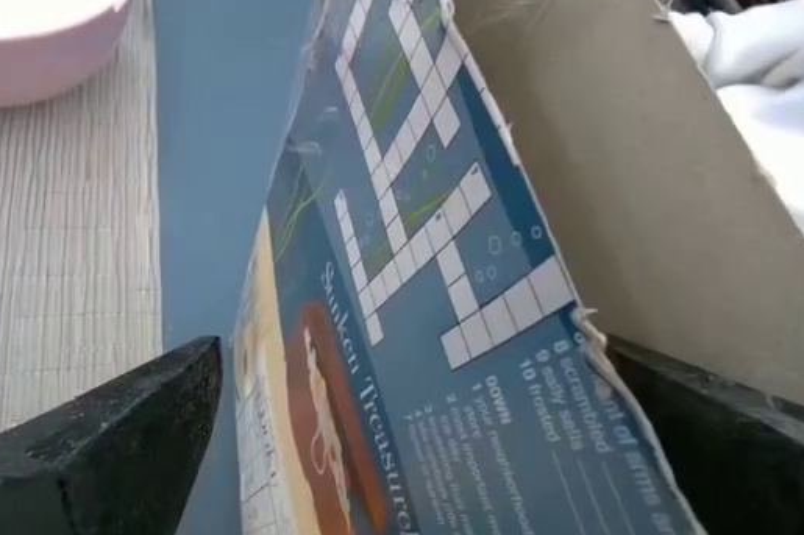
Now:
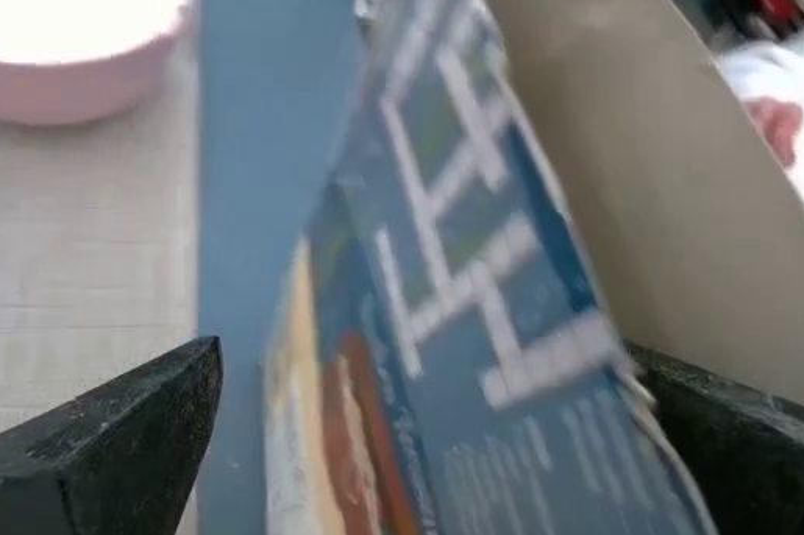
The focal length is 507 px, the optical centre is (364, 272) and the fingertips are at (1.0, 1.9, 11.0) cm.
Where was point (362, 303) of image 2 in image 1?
[323, 272]
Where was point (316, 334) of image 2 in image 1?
[280, 308]
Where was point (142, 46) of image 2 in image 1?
[94, 18]
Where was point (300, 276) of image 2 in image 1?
[263, 250]
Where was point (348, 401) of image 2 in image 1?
[313, 374]
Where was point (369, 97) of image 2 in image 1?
[322, 58]
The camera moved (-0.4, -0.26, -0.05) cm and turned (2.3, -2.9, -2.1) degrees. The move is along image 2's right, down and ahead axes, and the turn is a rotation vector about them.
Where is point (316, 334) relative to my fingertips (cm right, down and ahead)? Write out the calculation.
Same point in image 1: (280, 308)
Lens distortion: small
With the camera's turn undone = (280, 308) rotated by (-2.3, 2.9, 2.1) degrees = (304, 326)
Parallax in x = 304 − 316 = -12 px
Pixels from centre = 304 − 364 = -60 px
Depth = (focal length × move right − pixels from centre × move ahead) ÷ parallax = (507 × (-0.4) − (-60) × (-0.05)) ÷ (-12) = (-202.8 − 3) ÷ (-12) = -205.8 ÷ (-12) = 17.2 cm
Right of the camera = (x − centre x) × depth ÷ focal length = (316 − 364) × 17.2 ÷ 507 = -1.6 cm
Down from the camera = (y − centre y) × depth ÷ focal length = (334 − 272) × 17.2 ÷ 507 = 2.1 cm
Offset = (right, down, depth) − fingertips = (-1.6, 2.1, 17.2) − (1.0, 1.9, 11.0) = (-2.6, 0.2, 6.2) cm
Between the fingers? no
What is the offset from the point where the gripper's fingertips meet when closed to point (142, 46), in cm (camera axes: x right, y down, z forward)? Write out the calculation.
Same point in image 1: (94, 18)
Lens distortion: small
With the camera's turn undone = (94, 18) rotated by (-2.3, 2.9, 2.1) degrees = (139, 40)
Parallax in y = 40 − 46 = -6 px, too small to triangulate
Depth ≈ 27.2 cm
Right of the camera ≈ -12.0 cm
Down from the camera ≈ -12.3 cm
Offset = (right, down, depth) − fingertips = (-12.0, -12.3, 27.2) − (1.0, 1.9, 11.0) = (-13.0, -14.2, 16.2) cm
Between the fingers? no
